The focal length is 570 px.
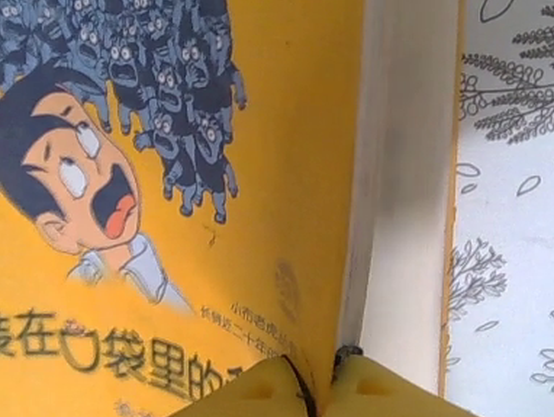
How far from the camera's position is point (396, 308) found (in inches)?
5.38

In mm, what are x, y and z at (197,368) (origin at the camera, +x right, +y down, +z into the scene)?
(-20, 40, 145)

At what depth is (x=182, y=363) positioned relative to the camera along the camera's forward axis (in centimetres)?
14.6

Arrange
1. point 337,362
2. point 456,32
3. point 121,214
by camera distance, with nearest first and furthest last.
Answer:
point 337,362, point 456,32, point 121,214

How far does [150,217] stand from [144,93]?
29mm

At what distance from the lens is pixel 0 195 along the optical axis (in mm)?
142

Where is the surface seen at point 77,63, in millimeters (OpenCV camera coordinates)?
(-43, -31, 122)

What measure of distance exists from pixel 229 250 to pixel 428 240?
0.05m

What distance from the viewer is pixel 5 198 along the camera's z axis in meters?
0.14

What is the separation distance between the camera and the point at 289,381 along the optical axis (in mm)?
84

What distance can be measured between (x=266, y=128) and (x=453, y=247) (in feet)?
0.18

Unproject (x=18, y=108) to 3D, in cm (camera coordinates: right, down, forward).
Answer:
(-5.9, -2.3, 13.0)

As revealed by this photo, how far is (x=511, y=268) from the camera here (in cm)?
13.2

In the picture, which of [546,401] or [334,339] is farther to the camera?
[546,401]

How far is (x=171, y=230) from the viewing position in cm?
13.1

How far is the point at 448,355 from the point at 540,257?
36 millimetres

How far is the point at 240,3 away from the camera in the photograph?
4.13 inches

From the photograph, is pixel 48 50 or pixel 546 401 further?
pixel 546 401

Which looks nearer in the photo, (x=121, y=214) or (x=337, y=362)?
(x=337, y=362)

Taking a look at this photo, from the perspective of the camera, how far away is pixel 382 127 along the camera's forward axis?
0.11 metres

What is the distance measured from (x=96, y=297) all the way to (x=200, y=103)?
0.204ft

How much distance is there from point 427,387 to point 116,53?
113mm

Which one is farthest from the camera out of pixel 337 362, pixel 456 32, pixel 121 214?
pixel 121 214
